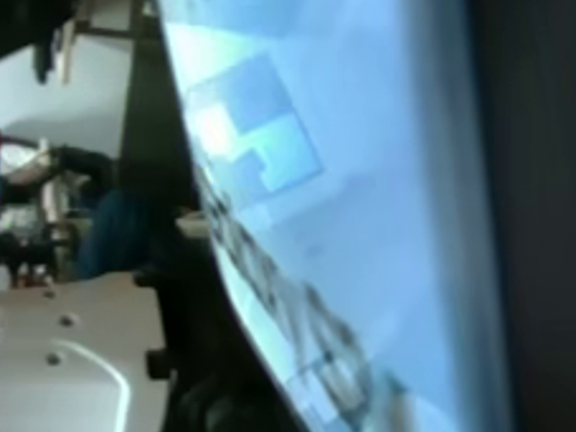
Query: Looking at this photo, would you say the spot at x=62, y=214 is nearer to the camera than the spot at x=64, y=374? (yes/no)
Result: no
Query: Please report the distance between the lens and the spot at x=49, y=255. Measure in cm. Roughly is fine.
Result: 298 cm
Query: If I'm looking through this camera, how far away is the spot at x=31, y=405 in cm? Roughly is fine.
Result: 37 cm
